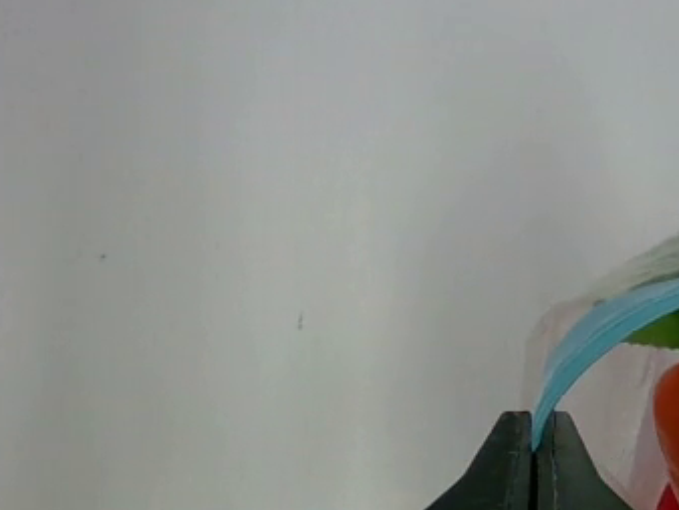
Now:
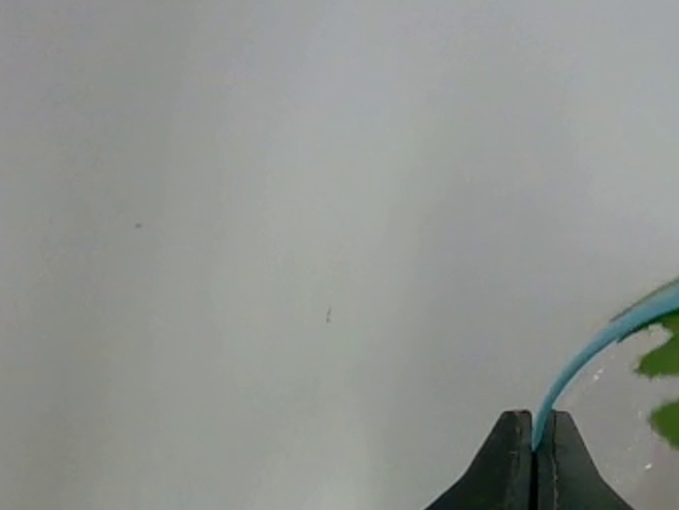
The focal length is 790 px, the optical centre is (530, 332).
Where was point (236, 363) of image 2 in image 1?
[226, 385]
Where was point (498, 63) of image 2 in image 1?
[449, 53]
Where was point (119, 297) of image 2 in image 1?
[105, 335]
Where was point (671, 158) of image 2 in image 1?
[634, 123]
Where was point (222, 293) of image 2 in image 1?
[204, 318]
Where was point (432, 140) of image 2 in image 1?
[391, 138]
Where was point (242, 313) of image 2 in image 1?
[226, 335]
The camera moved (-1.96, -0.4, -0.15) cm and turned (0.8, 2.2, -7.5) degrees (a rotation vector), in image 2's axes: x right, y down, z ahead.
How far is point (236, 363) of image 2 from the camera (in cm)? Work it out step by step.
Match in image 1: (226, 385)
Lens distortion: small
With the camera's turn undone = (226, 385) rotated by (-0.8, -2.2, 7.5) degrees = (185, 354)
Shift in x = 185 - 236 = -51 px
Pixels from centre = 185 - 530 = -345 px
Depth = (focal length · move right - pixels from centre · move ahead) / shift = (790 · (-1.96) - (-345) · (-0.15)) / (-51) = (-1548.4 - 51.75) / (-51) = -1600.15 / (-51) = 31.4 cm
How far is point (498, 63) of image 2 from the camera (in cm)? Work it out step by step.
Match in image 1: (449, 53)
Lens distortion: small
With the camera's turn undone = (449, 53) rotated by (-0.8, -2.2, 7.5) degrees = (455, 54)
Shift in x = 455 - 498 = -43 px
Pixels from centre = 455 - 530 = -75 px
Depth = (focal length · move right - pixels from centre · move ahead) / shift = (790 · (-1.96) - (-75) · (-0.15)) / (-43) = (-1548.4 - 11.25) / (-43) = -1559.65 / (-43) = 36.3 cm
